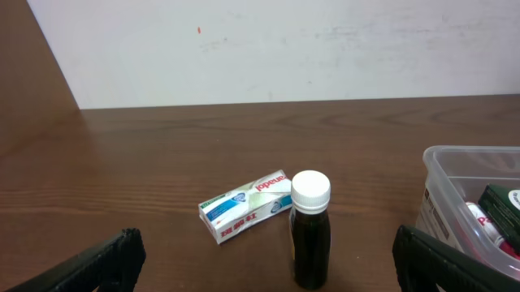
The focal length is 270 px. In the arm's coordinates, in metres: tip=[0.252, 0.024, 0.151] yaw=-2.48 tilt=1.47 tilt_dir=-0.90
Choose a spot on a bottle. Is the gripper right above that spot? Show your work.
Bottle: at (309, 225)
Spot straight below the gripper: below the image
Error right in the image ≈ 0.033 m
Error up in the image ≈ 0.075 m
Image right, in the arm's axes = (cos(yaw), sin(yaw)) = (cos(-2.48), sin(-2.48)) = (-0.789, -0.614)
Image up, in the arm's axes = (-sin(yaw), cos(yaw)) = (0.614, -0.789)
Move = error right × image right + error up × image up = 0.033 × (-0.789, -0.614) + 0.075 × (0.614, -0.789) = (0.020, -0.079) m
Goal = tip + move = (0.252, 0.024) + (0.020, -0.079) = (0.272, -0.055) m
Distance to move = √(0.020² + (-0.079)²) = 0.081 m
Lined up (within 0.02 m)? 0.081 ≥ 0.02, so no
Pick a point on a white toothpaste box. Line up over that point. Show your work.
White toothpaste box: at (236, 210)
Spot straight below the gripper: below the image
Error right in the image ≈ -0.035 m
Error up in the image ≈ 0.145 m
Image right, in the arm's axes = (cos(yaw), sin(yaw)) = (cos(-2.48), sin(-2.48)) = (-0.789, -0.614)
Image up, in the arm's axes = (-sin(yaw), cos(yaw)) = (0.614, -0.789)
Move = error right × image right + error up × image up = -0.035 × (-0.789, -0.614) + 0.145 × (0.614, -0.789) = (0.117, -0.093) m
Goal = tip + move = (0.252, 0.024) + (0.117, -0.093) = (0.369, -0.069) m
Distance to move = √(0.117² + (-0.093)²) = 0.149 m
Lined up before the move (within 0.02 m)? 0.149 ≥ 0.02, so no
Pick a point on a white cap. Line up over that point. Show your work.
White cap: at (311, 183)
Spot straight below the gripper: below the image
Error right in the image ≈ 0.034 m
Error up in the image ≈ 0.090 m
Image right, in the arm's axes = (cos(yaw), sin(yaw)) = (cos(-2.48), sin(-2.48)) = (-0.789, -0.614)
Image up, in the arm's axes = (-sin(yaw), cos(yaw)) = (0.614, -0.789)
Move = error right × image right + error up × image up = 0.034 × (-0.789, -0.614) + 0.090 × (0.614, -0.789) = (0.028, -0.092) m
Goal = tip + move = (0.252, 0.024) + (0.028, -0.092) = (0.280, -0.068) m
Distance to move = √(0.028² + (-0.092)²) = 0.096 m
Lined up before the move (within 0.02 m)? 0.096 ≥ 0.02, so no
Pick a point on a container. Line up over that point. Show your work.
Container: at (465, 167)
Spot straight below the gripper: below the image
Error right in the image ≈ 0.190 m
Error up in the image ≈ 0.138 m
Image right, in the arm's axes = (cos(yaw), sin(yaw)) = (cos(-2.48), sin(-2.48)) = (-0.789, -0.614)
Image up, in the arm's axes = (-sin(yaw), cos(yaw)) = (0.614, -0.789)
Move = error right × image right + error up × image up = 0.190 × (-0.789, -0.614) + 0.138 × (0.614, -0.789) = (-0.065, -0.226) m
Goal = tip + move = (0.252, 0.024) + (-0.065, -0.226) = (0.187, -0.202) m
Distance to move = √((-0.065)² + (-0.226)²) = 0.235 m
Lined up before the move (within 0.02 m)? 0.235 ≥ 0.02, so no
